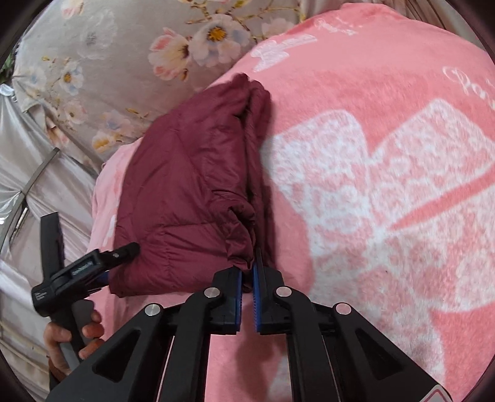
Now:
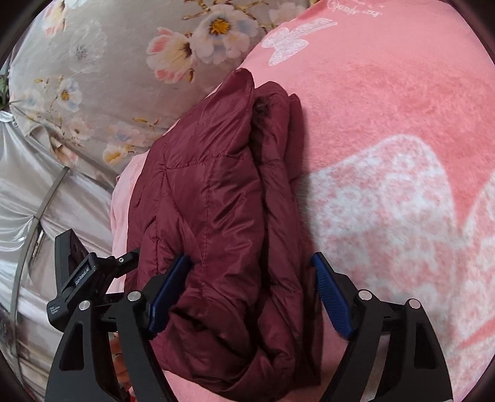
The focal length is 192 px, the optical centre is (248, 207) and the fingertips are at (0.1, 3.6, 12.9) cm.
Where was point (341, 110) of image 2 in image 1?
[297, 101]
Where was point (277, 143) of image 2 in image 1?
[253, 117]
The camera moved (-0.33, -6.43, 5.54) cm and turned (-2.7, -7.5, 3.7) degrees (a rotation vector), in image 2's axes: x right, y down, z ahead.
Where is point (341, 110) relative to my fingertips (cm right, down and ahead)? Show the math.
Same point in image 1: (297, 101)
Lens distortion: too large to triangulate
Depth by eye ≈ 14.6 cm
Right of the camera ≈ 8.5 cm
Down from the camera ≈ -9.0 cm
Offset = (right, down, depth) - fingertips = (8.5, -9.0, 14.6) - (0.1, 3.6, 12.9) = (8.4, -12.6, 1.7) cm
Would the fingertips close on that exact spot? no
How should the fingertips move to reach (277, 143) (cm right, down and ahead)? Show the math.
Same point in image 1: (253, 117)
Lens distortion: too large to triangulate
Depth by eye ≈ 13.3 cm
Right of the camera ≈ 2.1 cm
Down from the camera ≈ -4.7 cm
Offset = (right, down, depth) - fingertips = (2.1, -4.7, 13.3) - (0.1, 3.6, 12.9) = (2.0, -8.3, 0.4) cm
Would the fingertips close on that exact spot? no
